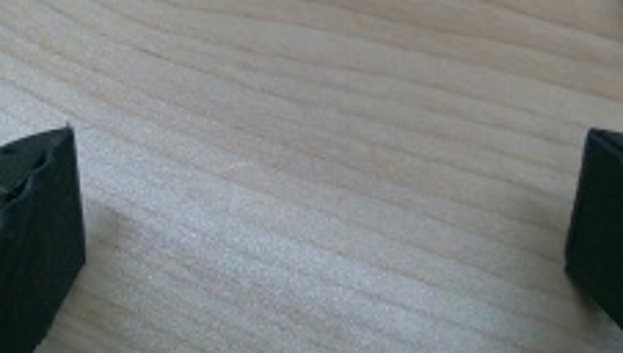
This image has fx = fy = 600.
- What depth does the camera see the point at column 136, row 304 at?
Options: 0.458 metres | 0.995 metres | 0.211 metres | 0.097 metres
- 0.097 metres
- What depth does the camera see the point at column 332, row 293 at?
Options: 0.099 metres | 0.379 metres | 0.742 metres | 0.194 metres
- 0.099 metres
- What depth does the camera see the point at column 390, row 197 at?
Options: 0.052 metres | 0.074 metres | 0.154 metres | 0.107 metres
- 0.107 metres
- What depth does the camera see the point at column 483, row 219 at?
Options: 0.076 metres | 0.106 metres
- 0.106 metres
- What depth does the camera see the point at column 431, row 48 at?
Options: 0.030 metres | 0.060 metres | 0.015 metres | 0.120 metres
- 0.120 metres
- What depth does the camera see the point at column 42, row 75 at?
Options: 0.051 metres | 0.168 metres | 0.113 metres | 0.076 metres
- 0.113 metres
